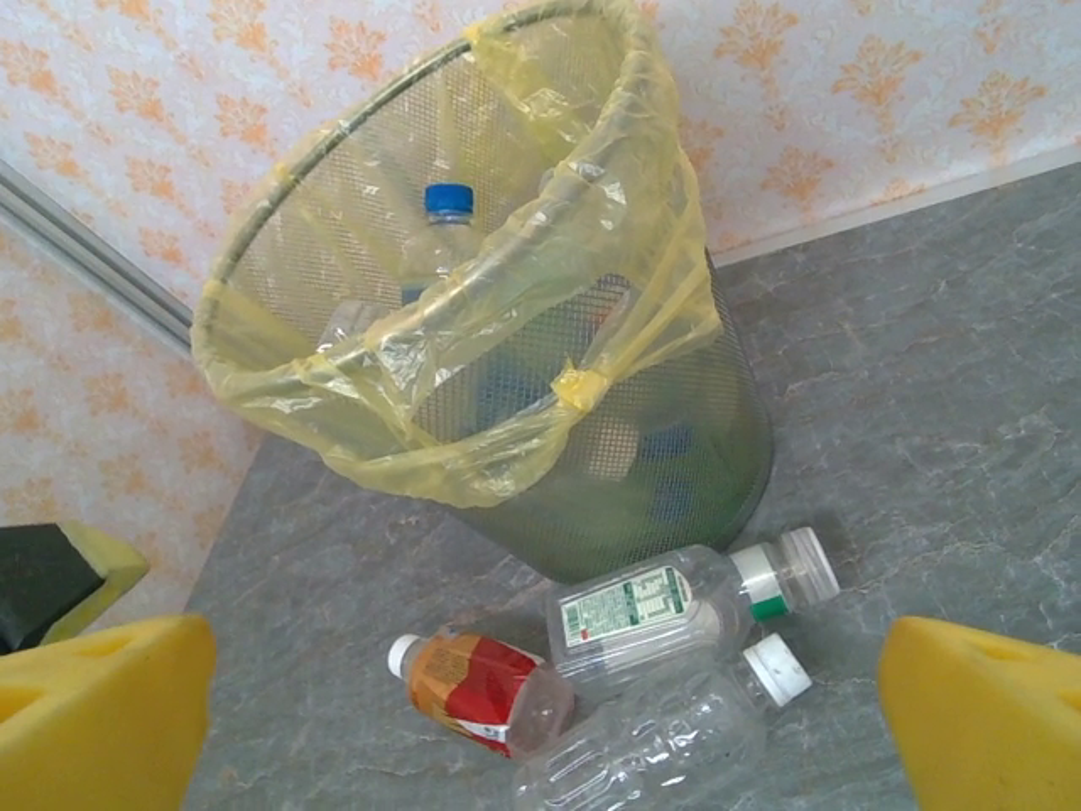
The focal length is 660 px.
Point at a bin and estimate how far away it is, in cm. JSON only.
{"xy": [509, 338], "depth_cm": 23.8}
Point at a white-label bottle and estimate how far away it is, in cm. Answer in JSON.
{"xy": [668, 610], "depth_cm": 35.9}
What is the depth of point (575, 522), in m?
0.36
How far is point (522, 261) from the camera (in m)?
0.23
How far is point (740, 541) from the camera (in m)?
0.43
